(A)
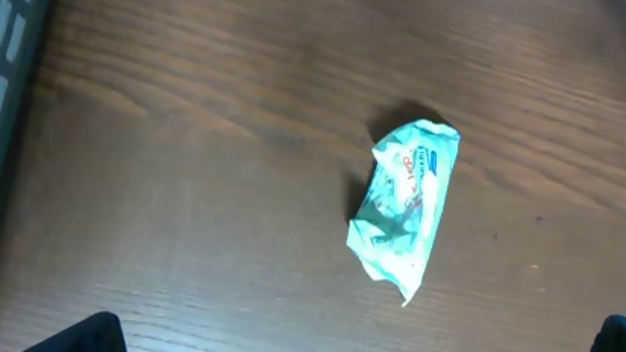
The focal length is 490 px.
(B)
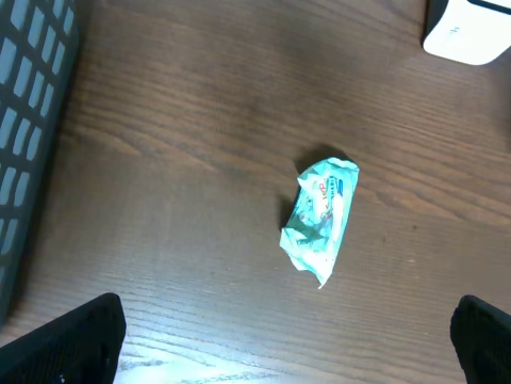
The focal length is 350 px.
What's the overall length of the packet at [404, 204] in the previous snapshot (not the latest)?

I'd guess 0.113 meters.

